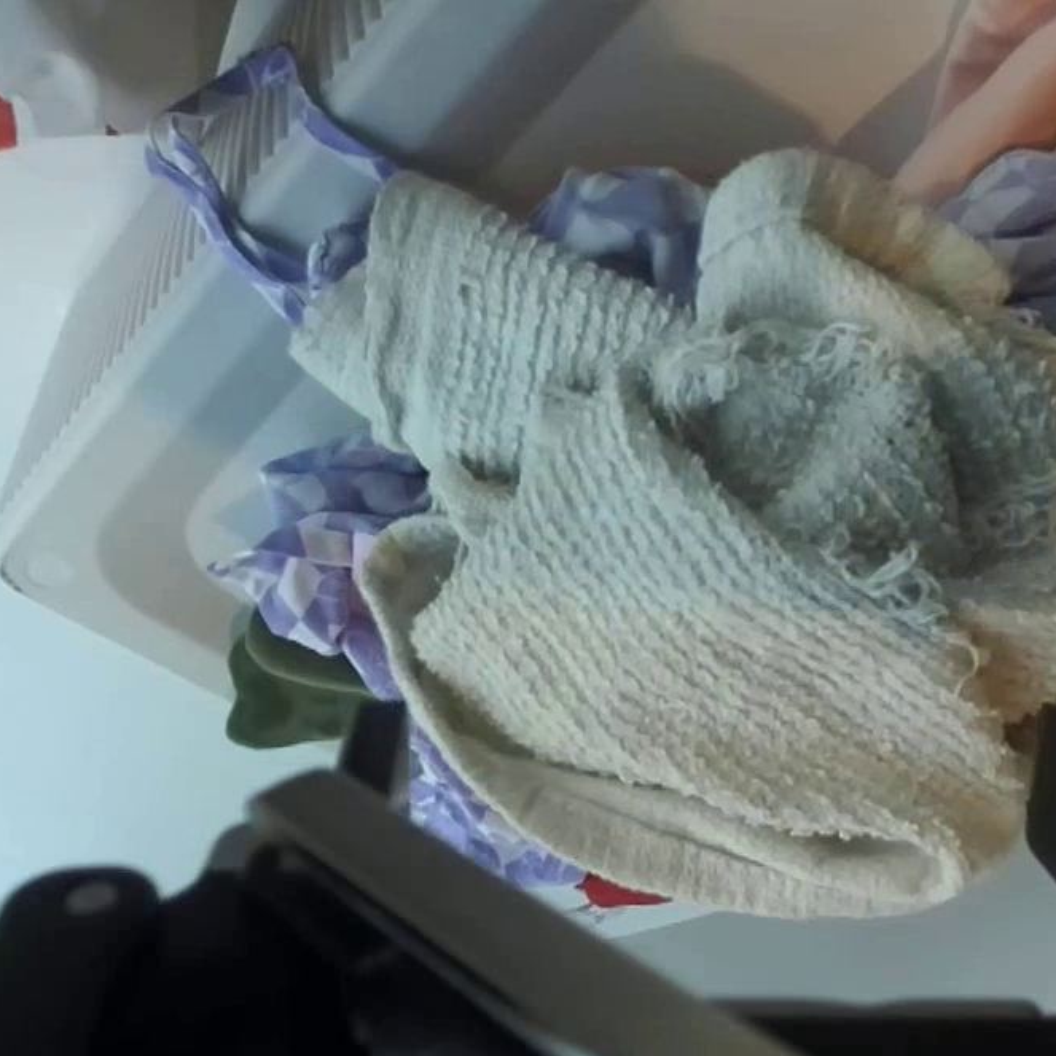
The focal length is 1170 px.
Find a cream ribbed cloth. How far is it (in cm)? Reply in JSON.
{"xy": [808, 539], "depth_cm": 21.4}
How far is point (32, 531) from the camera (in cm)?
36.0
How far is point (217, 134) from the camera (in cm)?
30.8
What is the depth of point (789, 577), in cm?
21.0
